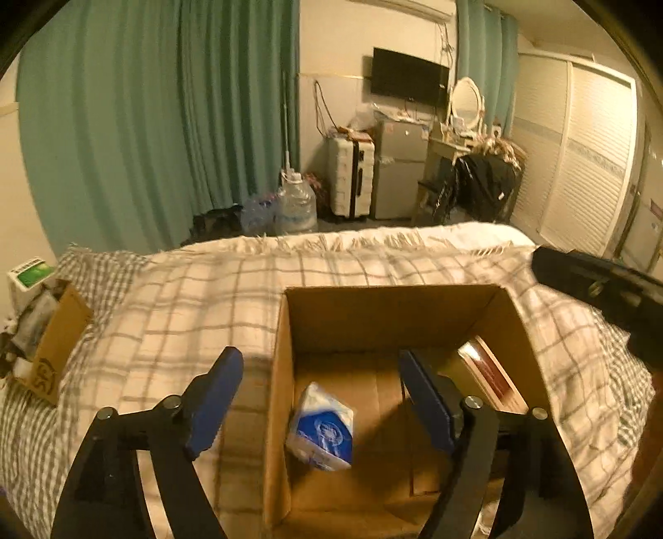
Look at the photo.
<question>How far apart are the point at (x=363, y=288) and the point at (x=420, y=171) in real space, point to point? Measure in cm. Answer in JSON.</question>
<answer>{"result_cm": 192.5}</answer>
<question>How far apart are the point at (x=319, y=274) and the point at (x=214, y=205) in real space, point to point? Measure in cm. Answer in JSON.</question>
<answer>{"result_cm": 202.8}</answer>
<question>How far apart are the point at (x=409, y=158) and the point at (x=112, y=286) in real space, point to point? Measure in cm. Answer in JSON.</question>
<answer>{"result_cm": 193.1}</answer>
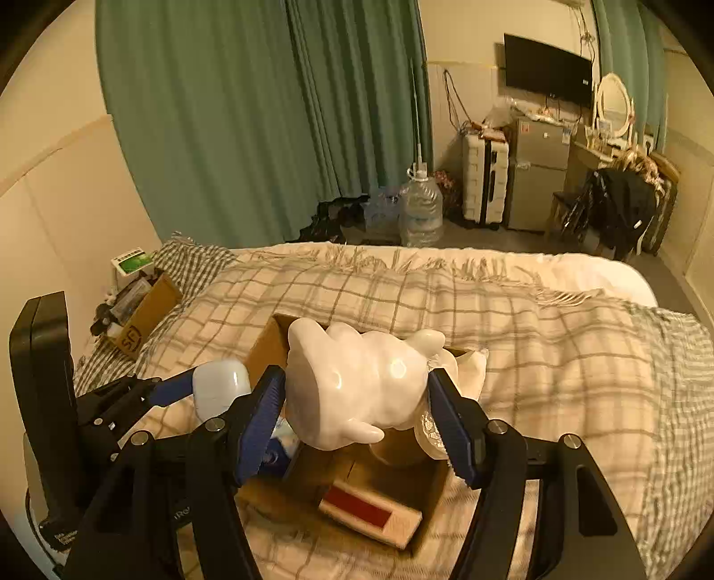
<question>How far apart are the point at (x=165, y=224) and the point at (x=271, y=114) in real space, point to point? Measure in cm. Answer in JSON.</question>
<answer>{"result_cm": 101.4}</answer>
<question>How far apart are the point at (x=223, y=140) and the point at (x=556, y=177) in real space, point to point? Measure in cm. Answer in JSON.</question>
<answer>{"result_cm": 195.7}</answer>
<question>How far apart are the point at (x=591, y=247) and the point at (x=391, y=524) in real space, point to point? Measure in cm. Answer in JSON.</question>
<answer>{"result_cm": 138.9}</answer>
